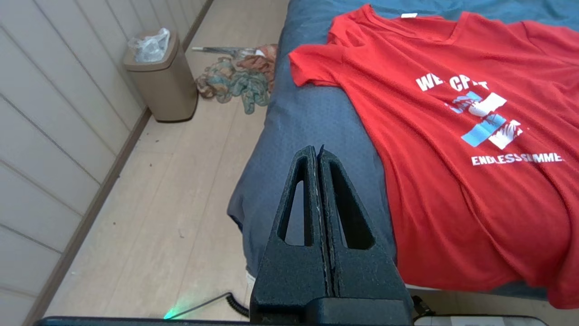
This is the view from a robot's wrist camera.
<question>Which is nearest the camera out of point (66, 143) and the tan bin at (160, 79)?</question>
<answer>It looks like point (66, 143) is nearer.</answer>
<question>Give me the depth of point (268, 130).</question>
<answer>Close to 494 mm.</answer>
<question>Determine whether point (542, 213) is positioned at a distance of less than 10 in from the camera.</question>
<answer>Nope.</answer>
